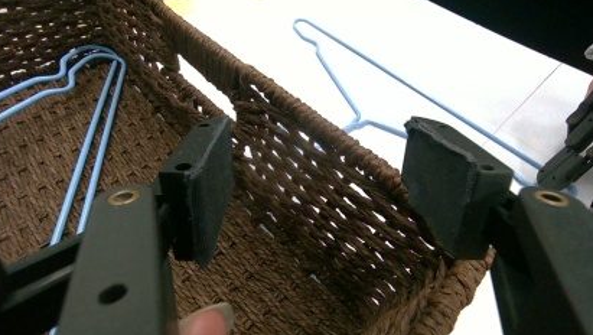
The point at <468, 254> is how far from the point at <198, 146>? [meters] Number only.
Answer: 0.080
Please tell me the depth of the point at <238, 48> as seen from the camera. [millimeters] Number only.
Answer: 392
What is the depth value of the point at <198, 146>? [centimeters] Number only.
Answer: 8.9
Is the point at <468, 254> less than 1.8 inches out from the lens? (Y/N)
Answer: N
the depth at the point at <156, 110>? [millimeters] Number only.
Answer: 298
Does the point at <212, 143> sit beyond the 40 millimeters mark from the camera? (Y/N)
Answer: Y
